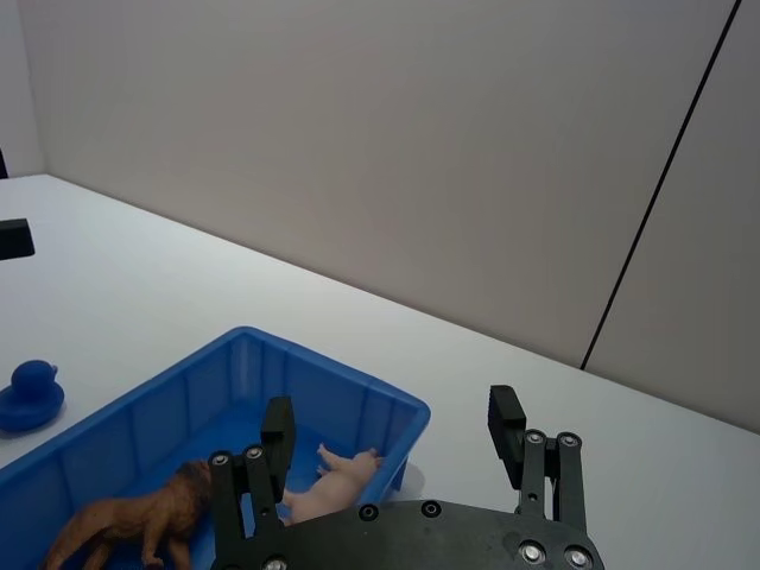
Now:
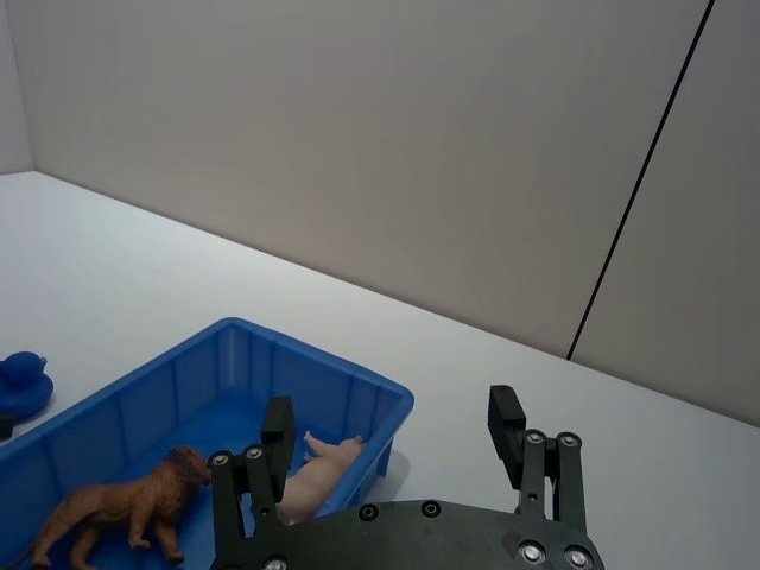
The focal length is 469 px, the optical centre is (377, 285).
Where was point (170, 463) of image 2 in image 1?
[183, 477]
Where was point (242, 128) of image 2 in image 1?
[254, 134]
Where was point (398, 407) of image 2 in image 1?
[414, 421]
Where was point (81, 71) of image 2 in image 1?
[93, 77]
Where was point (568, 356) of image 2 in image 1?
[582, 366]
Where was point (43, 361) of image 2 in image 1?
[54, 369]
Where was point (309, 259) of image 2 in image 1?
[319, 266]
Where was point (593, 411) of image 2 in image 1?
[610, 423]
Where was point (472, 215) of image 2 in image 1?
[485, 223]
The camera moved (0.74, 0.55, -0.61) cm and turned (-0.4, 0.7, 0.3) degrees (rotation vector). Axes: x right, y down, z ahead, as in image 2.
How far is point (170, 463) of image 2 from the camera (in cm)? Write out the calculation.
Same point in image 1: (183, 477)
Lens distortion: small
Without the rotation = (183, 477) rotated by (0.4, -0.7, -0.3) degrees = (178, 475)
Shift in y = 475 − 463 = 12 px
Pixels from centre = 475 − 285 = 190 px
Depth = (focal length × move down − pixels from centre × move ahead) ÷ shift = (469 × 0.55 − 190 × (-0.61)) ÷ 12 = (257.95 − (-115.9)) ÷ 12 = 373.85 ÷ 12 = 31.2 cm
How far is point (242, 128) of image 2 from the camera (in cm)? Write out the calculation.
Same point in image 1: (254, 134)
Lens distortion: small
Without the rotation = (254, 134) rotated by (0.4, -0.7, -0.3) degrees = (247, 131)
Shift in x = 247 − 242 = 5 px, too small to triangulate
Depth ≈ 65.1 cm
